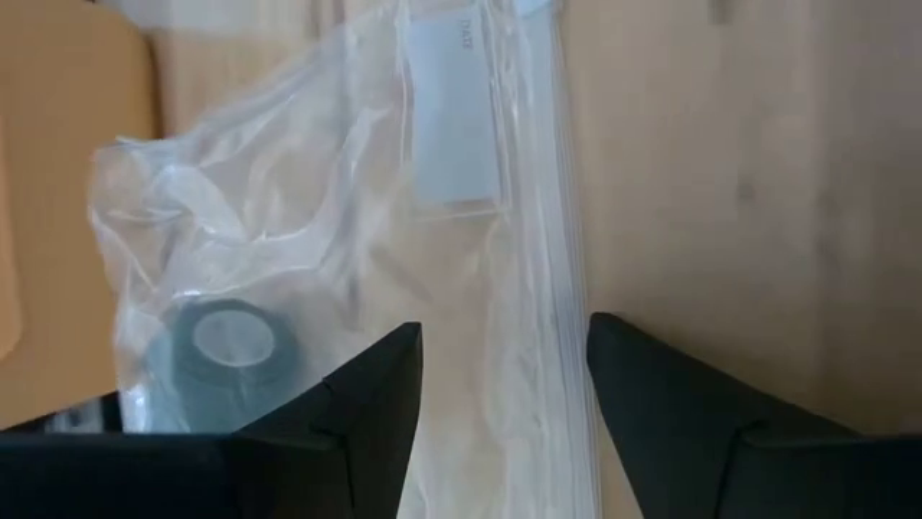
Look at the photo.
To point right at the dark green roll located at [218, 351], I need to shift 12.2 cm left and 5.4 cm down.
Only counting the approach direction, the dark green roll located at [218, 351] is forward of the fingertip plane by 8.8 cm.
